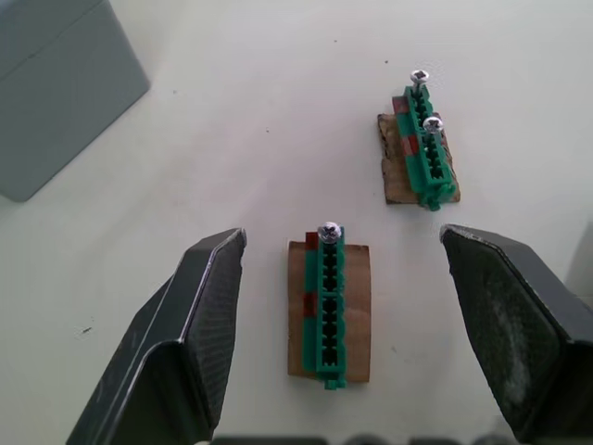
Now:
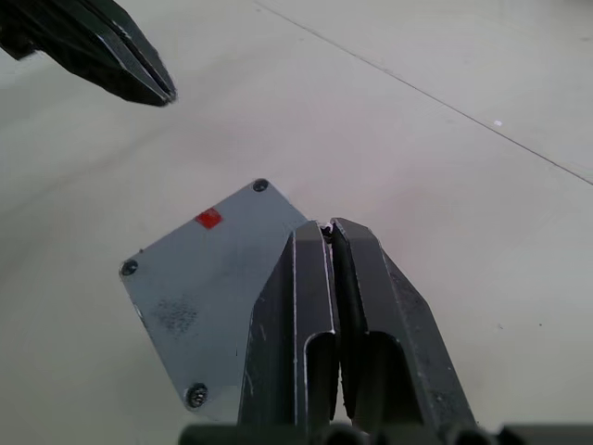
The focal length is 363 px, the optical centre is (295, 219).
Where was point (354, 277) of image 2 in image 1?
on the gripper
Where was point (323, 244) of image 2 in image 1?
on the gripper
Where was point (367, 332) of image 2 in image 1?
on the gripper
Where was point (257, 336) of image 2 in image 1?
on the gripper
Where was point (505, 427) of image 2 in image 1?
on the gripper
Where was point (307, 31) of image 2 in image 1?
out of view
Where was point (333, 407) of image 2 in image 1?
on the gripper
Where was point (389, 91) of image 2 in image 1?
out of view
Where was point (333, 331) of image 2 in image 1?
on the gripper
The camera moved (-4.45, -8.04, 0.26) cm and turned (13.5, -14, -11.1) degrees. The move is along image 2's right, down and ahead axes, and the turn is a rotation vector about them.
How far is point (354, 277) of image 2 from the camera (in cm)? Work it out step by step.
Same point in image 1: it moves with the camera, so can't triangulate
Estimated depth ~ 6.8 cm
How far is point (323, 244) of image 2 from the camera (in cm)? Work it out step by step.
Same point in image 1: it moves with the camera, so can't triangulate
Estimated depth ~ 7.7 cm
